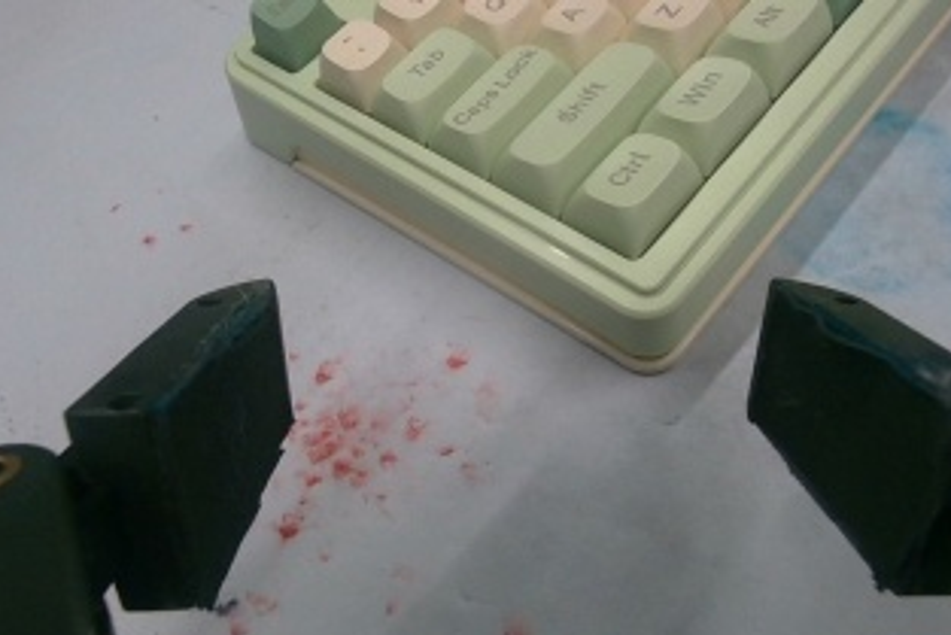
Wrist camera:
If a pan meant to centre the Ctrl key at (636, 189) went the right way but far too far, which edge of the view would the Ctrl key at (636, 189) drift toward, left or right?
Left
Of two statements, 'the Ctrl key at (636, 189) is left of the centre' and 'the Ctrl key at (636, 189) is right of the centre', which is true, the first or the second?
The second
